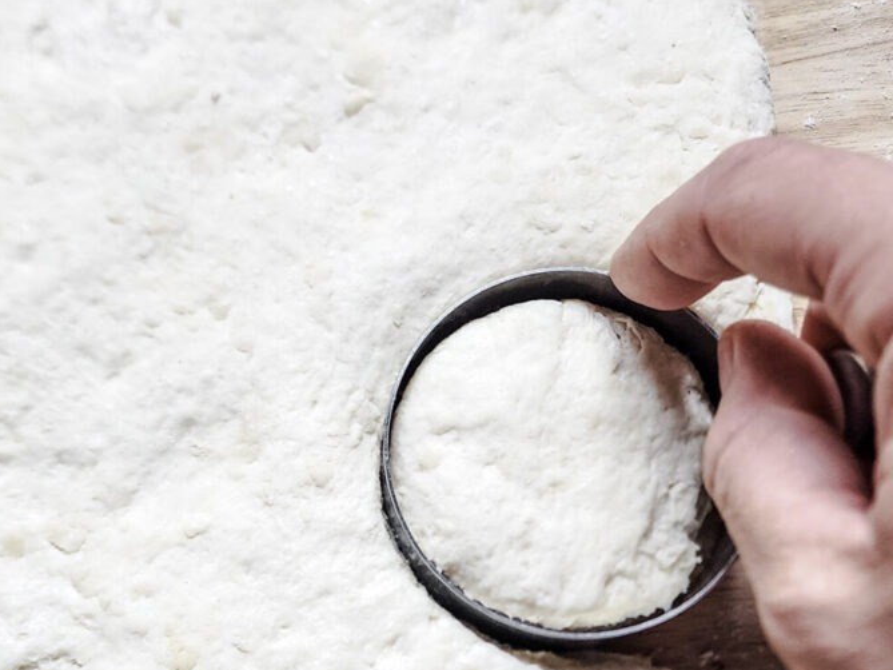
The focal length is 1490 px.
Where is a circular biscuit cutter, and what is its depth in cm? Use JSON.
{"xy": [708, 514], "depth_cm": 25.9}
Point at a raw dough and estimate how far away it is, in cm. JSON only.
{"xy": [557, 465], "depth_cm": 25.1}
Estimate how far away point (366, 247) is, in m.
0.260
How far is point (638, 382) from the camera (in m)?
0.254
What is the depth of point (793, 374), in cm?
22.8
